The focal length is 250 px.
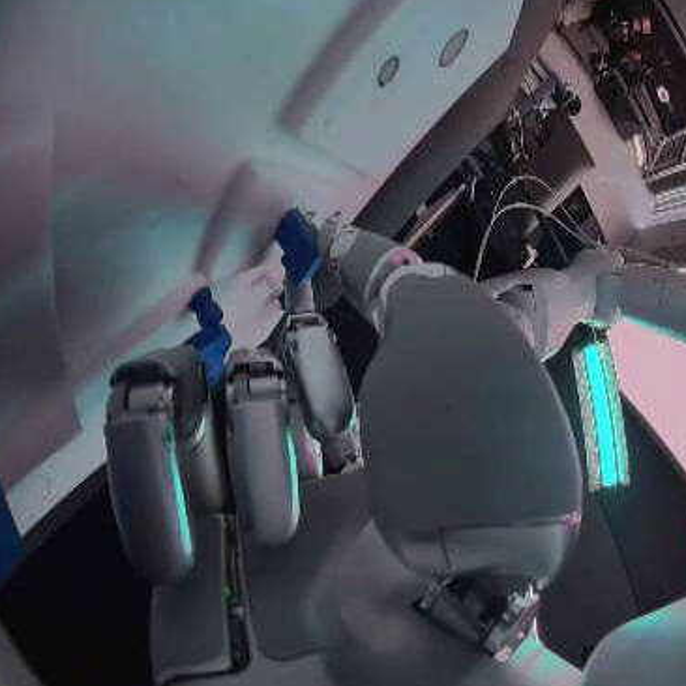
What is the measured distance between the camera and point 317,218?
0.150 m

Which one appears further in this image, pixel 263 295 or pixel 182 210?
pixel 263 295

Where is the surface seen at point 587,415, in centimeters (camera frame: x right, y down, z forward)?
(67.2, 17.5, 48.8)

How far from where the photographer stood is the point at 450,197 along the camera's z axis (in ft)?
4.186

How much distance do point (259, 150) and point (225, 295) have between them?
86mm

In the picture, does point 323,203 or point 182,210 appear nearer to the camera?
point 182,210

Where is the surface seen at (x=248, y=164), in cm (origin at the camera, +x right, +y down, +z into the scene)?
(-3.4, -5.0, 7.8)

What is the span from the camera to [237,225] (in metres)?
0.093

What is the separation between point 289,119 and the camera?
2.91 inches

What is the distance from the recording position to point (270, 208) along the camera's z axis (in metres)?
0.103

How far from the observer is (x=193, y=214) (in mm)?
77

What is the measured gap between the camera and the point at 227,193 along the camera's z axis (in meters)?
0.082

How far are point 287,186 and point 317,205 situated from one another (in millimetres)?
39

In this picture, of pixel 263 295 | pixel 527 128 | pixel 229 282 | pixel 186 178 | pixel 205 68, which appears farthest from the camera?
pixel 527 128

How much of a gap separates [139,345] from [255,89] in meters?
0.106

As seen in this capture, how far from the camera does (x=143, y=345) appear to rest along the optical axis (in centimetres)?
10.6

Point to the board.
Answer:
(147, 100)

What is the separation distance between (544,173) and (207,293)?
1451 mm
